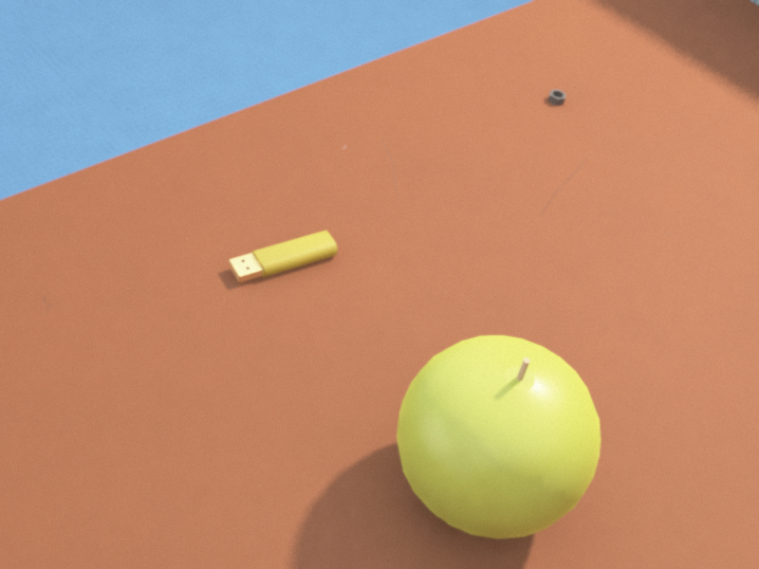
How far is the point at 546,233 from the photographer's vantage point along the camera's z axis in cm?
49.7

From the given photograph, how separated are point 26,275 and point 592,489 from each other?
0.880ft

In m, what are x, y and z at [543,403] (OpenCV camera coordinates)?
(0.057, 0.042, 0.329)

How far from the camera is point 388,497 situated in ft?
1.23

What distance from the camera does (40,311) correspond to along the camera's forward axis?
415 mm

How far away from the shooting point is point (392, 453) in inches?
15.29

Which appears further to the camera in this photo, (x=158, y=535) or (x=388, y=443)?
(x=388, y=443)

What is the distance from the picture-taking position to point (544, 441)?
1.060ft

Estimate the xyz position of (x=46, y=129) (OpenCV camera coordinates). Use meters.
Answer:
(-0.591, -0.276, 1.668)

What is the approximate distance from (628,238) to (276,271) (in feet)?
0.63

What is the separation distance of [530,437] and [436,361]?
48mm

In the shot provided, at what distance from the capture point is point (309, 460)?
381 mm

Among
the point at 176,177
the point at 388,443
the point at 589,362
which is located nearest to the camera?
the point at 388,443

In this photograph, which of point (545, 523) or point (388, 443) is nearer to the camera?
point (545, 523)

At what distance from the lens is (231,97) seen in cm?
180.8

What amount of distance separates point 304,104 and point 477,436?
285mm

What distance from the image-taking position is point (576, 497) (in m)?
0.34
